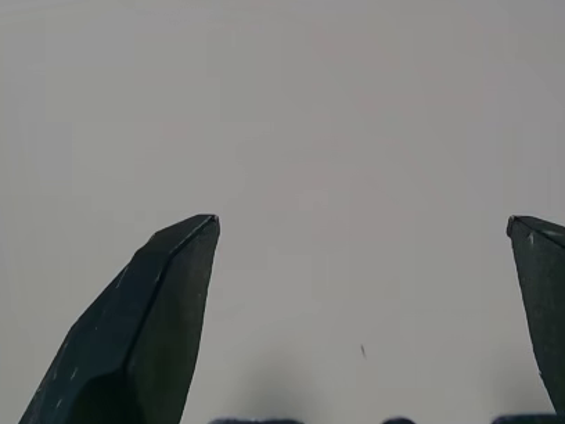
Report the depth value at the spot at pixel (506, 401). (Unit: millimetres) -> Approximately 163 mm.
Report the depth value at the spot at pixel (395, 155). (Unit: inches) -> Approximately 9.5 in.
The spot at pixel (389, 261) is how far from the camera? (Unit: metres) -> Approximately 0.199 m.
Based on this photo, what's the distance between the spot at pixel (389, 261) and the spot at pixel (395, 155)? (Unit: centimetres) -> Approximately 6.1 cm.
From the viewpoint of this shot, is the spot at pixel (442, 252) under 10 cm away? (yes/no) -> No.
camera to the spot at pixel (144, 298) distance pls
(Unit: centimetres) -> Approximately 9.4 cm.
